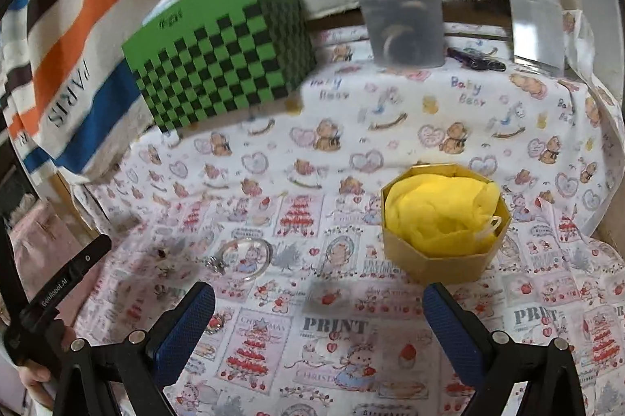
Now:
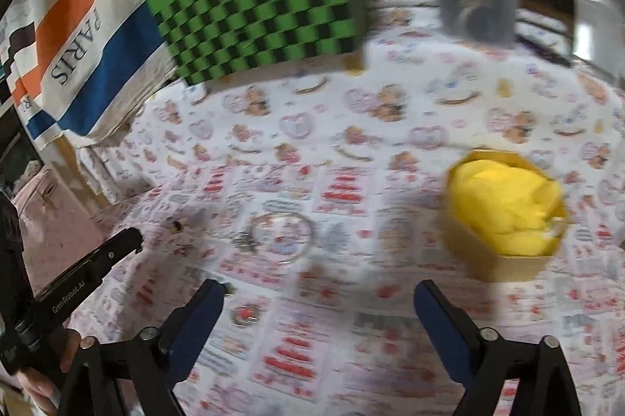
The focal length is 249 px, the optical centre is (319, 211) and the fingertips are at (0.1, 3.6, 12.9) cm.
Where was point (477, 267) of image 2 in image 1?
[415, 273]
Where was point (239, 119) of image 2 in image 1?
[209, 159]
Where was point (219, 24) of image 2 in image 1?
[182, 81]
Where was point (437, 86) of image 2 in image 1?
[366, 115]
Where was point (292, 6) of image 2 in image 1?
[235, 63]
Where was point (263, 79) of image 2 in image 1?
[222, 124]
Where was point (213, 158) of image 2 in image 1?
[191, 194]
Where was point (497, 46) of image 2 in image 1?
[424, 66]
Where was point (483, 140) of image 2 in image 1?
[420, 156]
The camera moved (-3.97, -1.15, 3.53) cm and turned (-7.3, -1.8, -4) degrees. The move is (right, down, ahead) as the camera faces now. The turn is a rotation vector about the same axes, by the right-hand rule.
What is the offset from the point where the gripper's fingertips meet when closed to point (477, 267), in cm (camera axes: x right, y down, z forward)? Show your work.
In image 1: (415, 273)
Lens distortion: too large to triangulate
Estimated depth ≈ 16.4 cm
Right of the camera ≈ 12.4 cm
Down from the camera ≈ 4.4 cm
Offset = (right, down, depth) - fingertips = (12.4, 4.4, 16.4) - (0.1, 3.6, 12.9) = (12.3, 0.8, 3.5) cm
Between the fingers? no
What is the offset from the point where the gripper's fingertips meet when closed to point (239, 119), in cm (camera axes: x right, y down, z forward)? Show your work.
In image 1: (209, 159)
Lens distortion: too large to triangulate
Estimated depth ≈ 25.8 cm
Right of the camera ≈ -9.0 cm
Down from the camera ≈ -10.4 cm
Offset = (right, down, depth) - fingertips = (-9.0, -10.4, 25.8) - (0.1, 3.6, 12.9) = (-9.1, -14.0, 12.9) cm
Between the fingers? no
